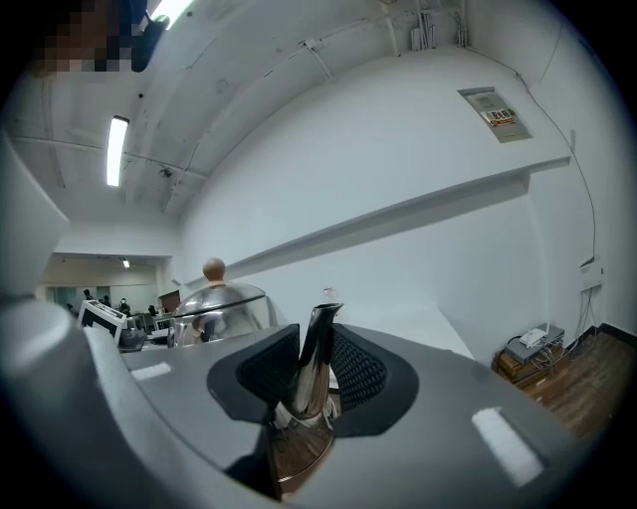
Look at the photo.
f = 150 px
In this picture, how far from the camera is the steel spout at pixel (313, 363)?
a: 9.5 cm
b: 4.6 cm
c: 2.2 cm
d: 19.8 cm
Answer:
a
In this picture, how far from the camera is the spot at pixel (271, 291)?
a: 1033.9 cm
b: 143.7 cm
c: 277.4 cm
d: 535.5 cm
Answer:
b
In this picture, how far from the camera is the spot at pixel (291, 281)?
a: 131.9 cm
b: 79.9 cm
Answer:
a
In this picture, how far from the camera is the spot at pixel (428, 189)?
a: 293.9 cm
b: 143.6 cm
c: 70.1 cm
Answer:
c
In this picture, how far from the camera is the spot at pixel (316, 152)?
a: 106.6 cm
b: 50.1 cm
Answer:
a
In this picture, how far from the camera is the spot at pixel (328, 140)?
a: 221.3 cm
b: 21.3 cm
c: 101.4 cm
d: 46.5 cm
Answer:
c
Is it the case that the spot at pixel (267, 243) is closer to the camera than the spot at pixel (234, 258)?
a: Yes
b: No
Answer:
a
Length of the straight line joining the steel spout at pixel (313, 363) and the spot at pixel (316, 152)?
a: 131.5 cm
b: 243.4 cm
Answer:
a
